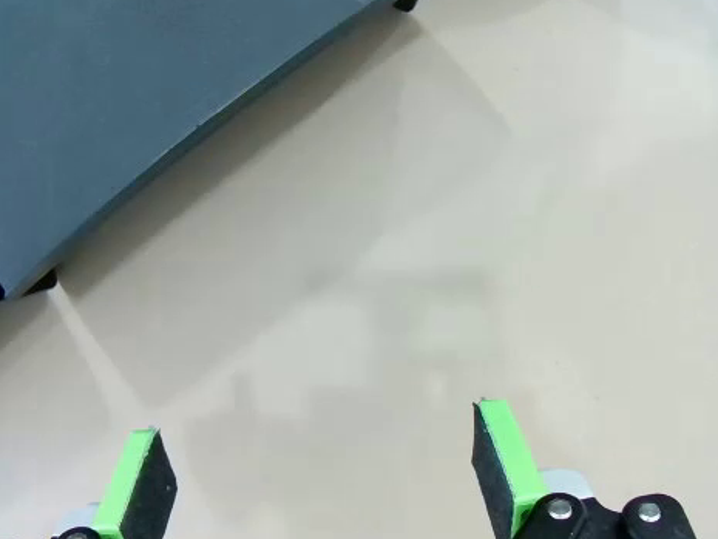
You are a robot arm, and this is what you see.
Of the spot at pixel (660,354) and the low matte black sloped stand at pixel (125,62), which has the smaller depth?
That would be the low matte black sloped stand at pixel (125,62).
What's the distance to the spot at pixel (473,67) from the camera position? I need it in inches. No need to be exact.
The spot at pixel (473,67) sits about 10 inches away.
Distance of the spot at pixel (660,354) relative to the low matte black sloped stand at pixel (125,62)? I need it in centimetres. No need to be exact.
I get 26 centimetres.
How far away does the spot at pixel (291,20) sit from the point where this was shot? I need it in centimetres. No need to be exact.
Its depth is about 20 centimetres.
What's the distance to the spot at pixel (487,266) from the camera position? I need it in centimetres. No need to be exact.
Roughly 24 centimetres from the viewpoint.
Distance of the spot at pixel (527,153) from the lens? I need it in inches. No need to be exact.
About 10 inches from the camera.
